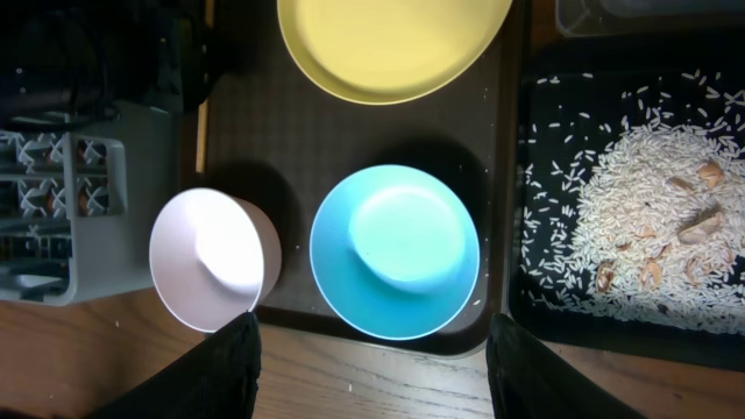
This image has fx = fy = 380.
forward gap from the gripper tips along the gripper's pointing direction to the black tray at (293, 137) = 10 inches
distance, fingertips to the light blue bowl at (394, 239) = 8 inches
hand lateral shift for the black tray at (293, 137) = left 3 inches
